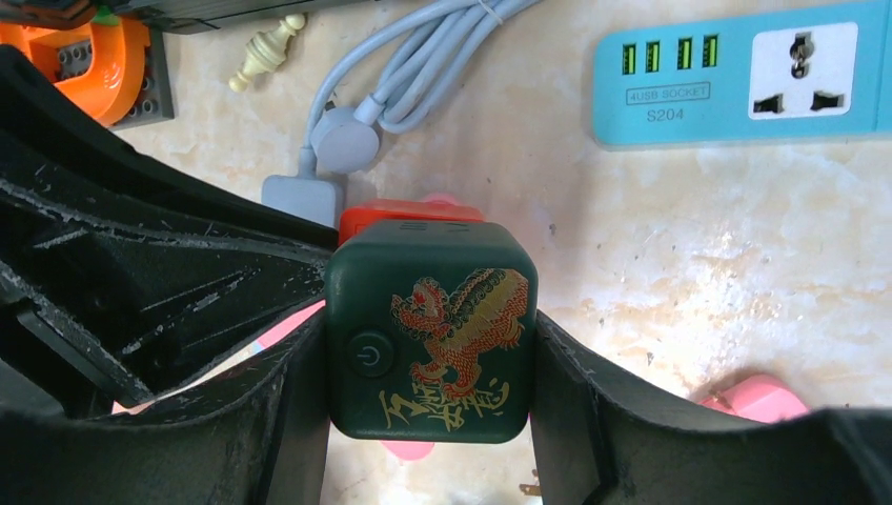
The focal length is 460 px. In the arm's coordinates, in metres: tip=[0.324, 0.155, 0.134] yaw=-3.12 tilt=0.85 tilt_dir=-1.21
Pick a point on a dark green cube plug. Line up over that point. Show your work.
Dark green cube plug: at (431, 281)
Going straight down, the gripper lands at: (434, 318)
Offset right in the picture ≈ 0.011 m
Offset up in the picture ≈ 0.017 m
Picture right, in the arm's axes = (cos(yaw), sin(yaw)) = (cos(-3.12), sin(-3.12)) = (-1.000, -0.022)
Picture up, in the arm's axes = (-sin(yaw), cos(yaw)) = (0.022, -1.000)
Move = offset right × picture right + offset up × picture up = 0.011 × (-1.000, -0.022) + 0.017 × (0.022, -1.000) = (-0.011, -0.017) m
Target = tip + move = (0.324, 0.155) + (-0.011, -0.017) = (0.313, 0.138) m
Length of the move = √((-0.011)² + (-0.017)²) = 0.02025 m
Already lined up (within 0.02 m)? 0.02025 ≥ 0.02, so no
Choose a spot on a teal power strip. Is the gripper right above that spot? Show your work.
Teal power strip: at (778, 74)
Going straight down, the gripper lands at: (434, 318)
Offset right in the picture ≈ 0.115 m
Offset up in the picture ≈ 0.092 m
Picture right, in the arm's axes = (cos(yaw), sin(yaw)) = (cos(-3.12), sin(-3.12)) = (-1.000, -0.022)
Picture up, in the arm's axes = (-sin(yaw), cos(yaw)) = (0.022, -1.000)
Move = offset right × picture right + offset up × picture up = 0.115 × (-1.000, -0.022) + 0.092 × (0.022, -1.000) = (-0.113, -0.095) m
Target = tip + move = (0.324, 0.155) + (-0.113, -0.095) = (0.211, 0.060) m
Length of the move = √((-0.113)² + (-0.095)²) = 0.148 m
Lined up (within 0.02 m)? 0.148 ≥ 0.02, so no
